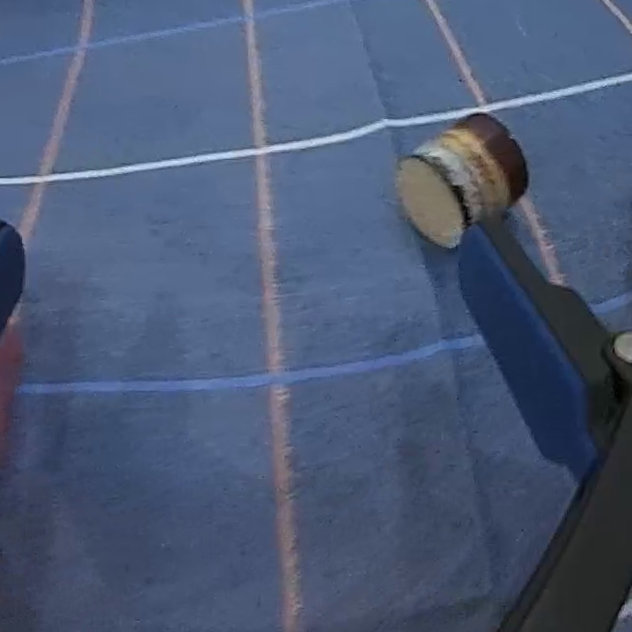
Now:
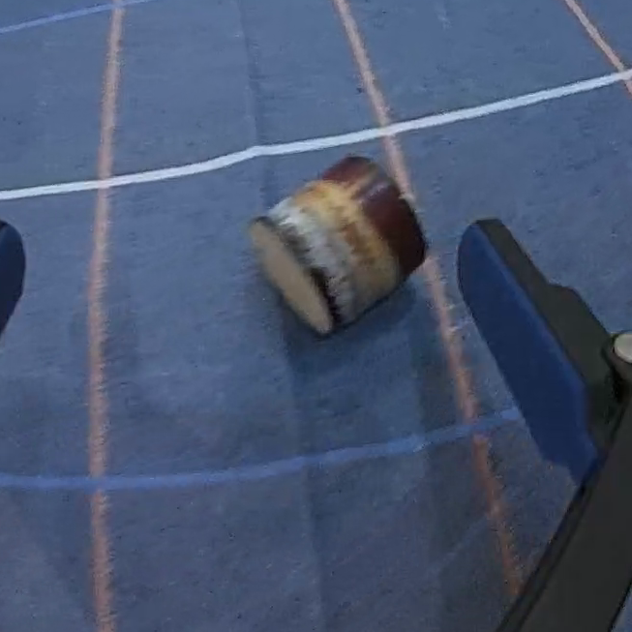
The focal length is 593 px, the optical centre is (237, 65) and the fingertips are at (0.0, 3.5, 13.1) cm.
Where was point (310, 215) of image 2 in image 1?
[448, 150]
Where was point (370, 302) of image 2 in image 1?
[492, 216]
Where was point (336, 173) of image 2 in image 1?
[462, 125]
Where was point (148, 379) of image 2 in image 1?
[314, 294]
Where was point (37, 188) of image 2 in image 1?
[199, 156]
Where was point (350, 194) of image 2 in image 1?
[475, 135]
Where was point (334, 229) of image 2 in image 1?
[466, 159]
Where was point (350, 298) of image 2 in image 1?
[479, 210]
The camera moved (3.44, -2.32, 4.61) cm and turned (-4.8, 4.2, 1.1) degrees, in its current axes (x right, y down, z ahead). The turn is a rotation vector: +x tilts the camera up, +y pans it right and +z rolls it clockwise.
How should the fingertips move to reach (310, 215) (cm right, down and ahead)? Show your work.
Same point in image 1: (448, 150)
Lens distortion: small
With the camera's turn undone = (448, 150) rotated by (4.8, -4.2, -1.1) degrees = (400, 95)
Disparity in y = 95 - 215 = -120 px
Pixels from centre = 95 - 65 = 30 px
Depth = (focal length · move down - pixels from centre · move ahead) / disparity = (593 · (-2.32) - 30 · 4.61) / (-120) = (-1375.76 - 138.3) / (-120) = -1514.06 / (-120) = 12.6 cm
Right of the camera = (x - centre x) · depth / focal length = (310 - 237) · 12.6 / 593 = 1.6 cm
Down from the camera = (y - centre y) · depth / focal length = (215 - 65) · 12.6 / 593 = 3.2 cm
Offset = (right, down, depth) - fingertips = (1.6, 3.2, 12.6) - (0.0, 3.5, 13.1) = (1.6, -0.3, -0.5) cm
Between the fingers? yes
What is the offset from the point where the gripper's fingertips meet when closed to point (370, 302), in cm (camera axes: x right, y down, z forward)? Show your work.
Same point in image 1: (492, 216)
Lens distortion: large, but it has little effect on this depth
With the camera's turn undone = (492, 216) rotated by (4.8, -4.2, -1.1) degrees = (440, 156)
Disparity in y = 156 - 302 = -146 px
Pixels from centre = 156 - 65 = 91 px
Depth = (focal length · move down - pixels from centre · move ahead) / disparity = (593 · (-2.32) - 91 · 4.61) / (-146) = (-1375.76 - 419.51) / (-146) = -1795.27 / (-146) = 12.3 cm
Right of the camera ≈ 3.0 cm
Down from the camera ≈ 5.3 cm
Offset = (right, down, depth) - fingertips = (3.0, 5.3, 12.3) - (0.0, 3.5, 13.1) = (3.0, 1.8, -0.8) cm
Between the fingers? maybe
